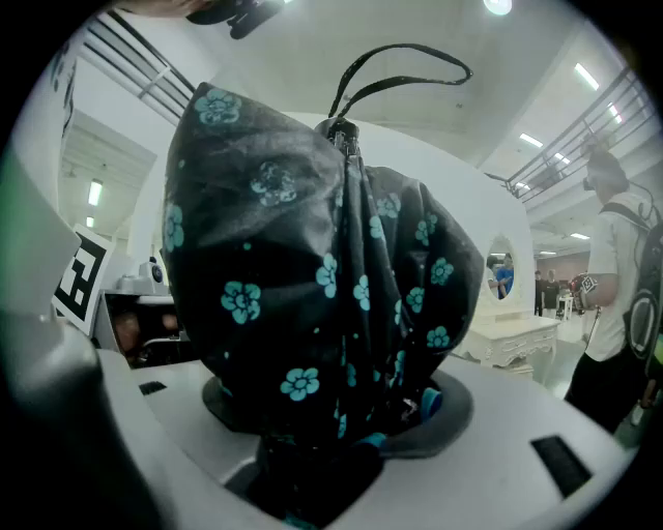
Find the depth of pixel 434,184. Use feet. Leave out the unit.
4.7

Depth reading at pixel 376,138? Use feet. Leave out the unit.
5.3

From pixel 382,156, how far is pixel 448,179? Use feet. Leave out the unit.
2.6

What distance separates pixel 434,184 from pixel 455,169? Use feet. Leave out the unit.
1.4

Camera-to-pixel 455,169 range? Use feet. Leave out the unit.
4.6

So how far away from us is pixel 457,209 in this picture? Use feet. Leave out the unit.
4.5

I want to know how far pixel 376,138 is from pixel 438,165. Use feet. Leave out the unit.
2.7

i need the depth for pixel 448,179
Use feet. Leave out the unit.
4.6

